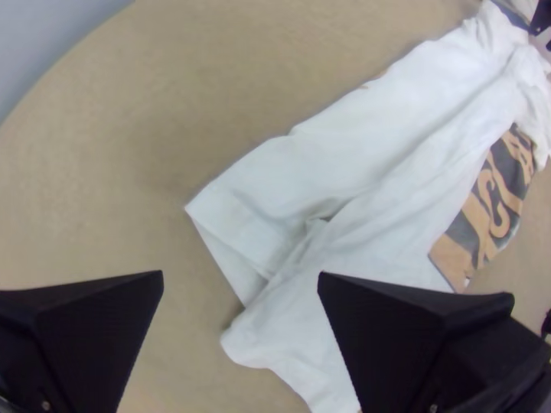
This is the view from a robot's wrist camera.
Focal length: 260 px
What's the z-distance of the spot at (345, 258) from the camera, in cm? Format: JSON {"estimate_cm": 20.1}
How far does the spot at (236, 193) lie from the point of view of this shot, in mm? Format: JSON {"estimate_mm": 188}
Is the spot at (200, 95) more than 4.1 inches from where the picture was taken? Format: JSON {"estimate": true}
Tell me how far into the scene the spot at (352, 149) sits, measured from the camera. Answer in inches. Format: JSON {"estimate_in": 8.3}
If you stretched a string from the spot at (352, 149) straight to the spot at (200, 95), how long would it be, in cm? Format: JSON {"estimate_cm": 13.4}
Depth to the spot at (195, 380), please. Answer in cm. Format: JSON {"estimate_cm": 18.2}
